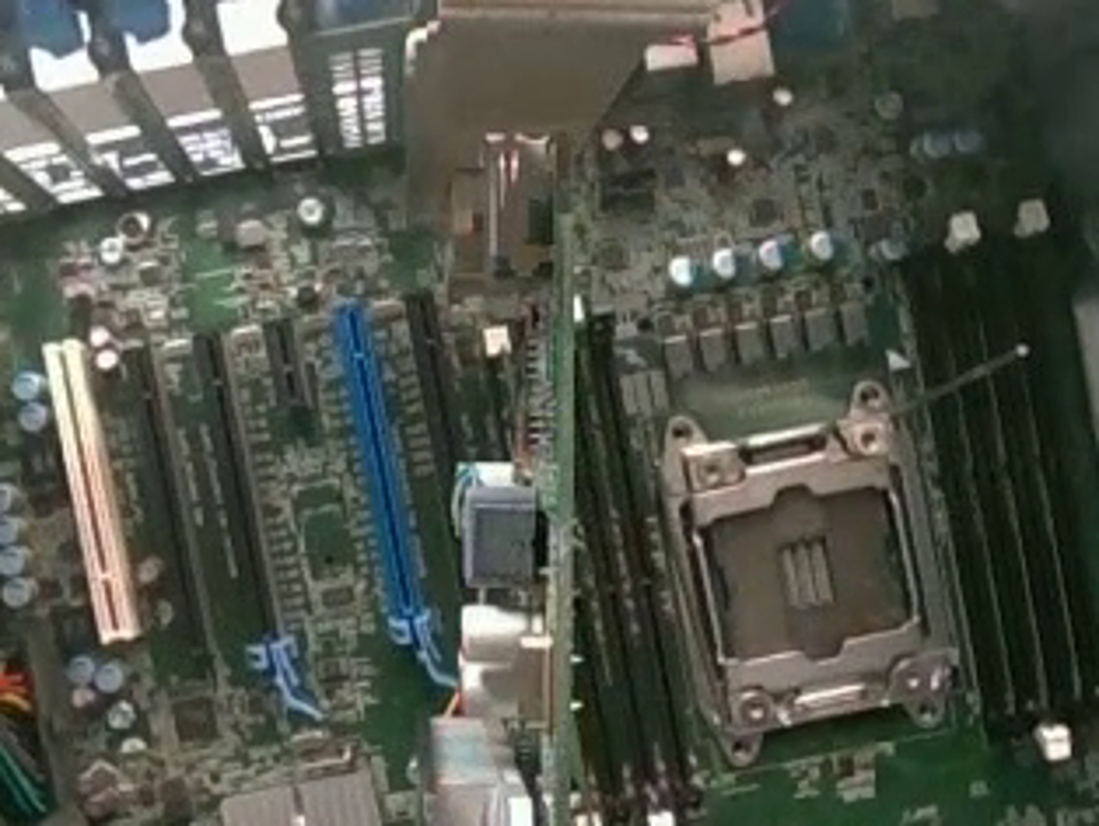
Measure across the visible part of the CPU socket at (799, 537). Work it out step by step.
Actual span ≈ 8.3 cm
Endpoints: (779, 433), (835, 715)
Span in pixels = √((835 − 779)² + (715 − 433)²) = 288 px
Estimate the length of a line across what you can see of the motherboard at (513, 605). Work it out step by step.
Actual span ≈ 31.1 cm
Endpoints: (48, 722), (1094, 461)
Span in pixels = √((1094 − 48)² + (722 − 461)²) = 1078 px
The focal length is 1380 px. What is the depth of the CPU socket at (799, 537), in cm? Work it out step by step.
Distance = focal length × actual span / span in pixels = 1380 × 8.3 / 288 = 39.8 cm
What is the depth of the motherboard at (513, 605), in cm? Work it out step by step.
Distance = focal length × actual span / span in pixels = 1380 × 31.1 / 1078 = 39.8 cm
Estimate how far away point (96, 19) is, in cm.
28.4
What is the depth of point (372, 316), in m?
0.398
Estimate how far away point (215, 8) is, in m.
0.287
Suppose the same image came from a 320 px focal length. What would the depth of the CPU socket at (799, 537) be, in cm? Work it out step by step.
Distance = focal length × actual span / span in pixels = 320 × 8.3 / 288 = 9.2 cm
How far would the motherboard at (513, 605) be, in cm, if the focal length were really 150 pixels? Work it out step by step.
Distance = focal length × actual span / span in pixels = 150 × 31.1 / 1078 = 4.3 cm
